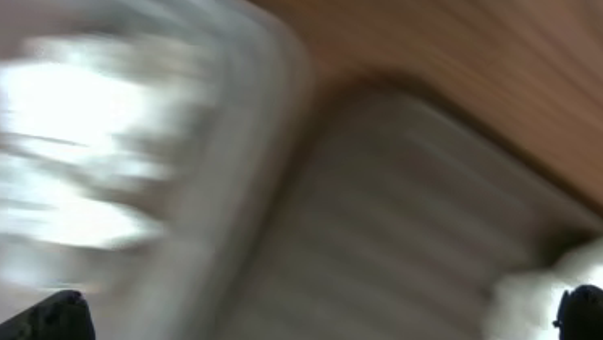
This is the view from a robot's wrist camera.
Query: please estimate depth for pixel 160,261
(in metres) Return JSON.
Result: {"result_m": 0.232}
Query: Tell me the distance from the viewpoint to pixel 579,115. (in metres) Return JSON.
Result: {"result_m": 0.282}
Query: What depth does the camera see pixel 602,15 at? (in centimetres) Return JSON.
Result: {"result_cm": 28.1}
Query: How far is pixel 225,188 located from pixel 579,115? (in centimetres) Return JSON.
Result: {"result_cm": 19.6}
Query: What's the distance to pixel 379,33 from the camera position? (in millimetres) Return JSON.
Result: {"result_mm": 252}
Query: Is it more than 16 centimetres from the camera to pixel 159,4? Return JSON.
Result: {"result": true}
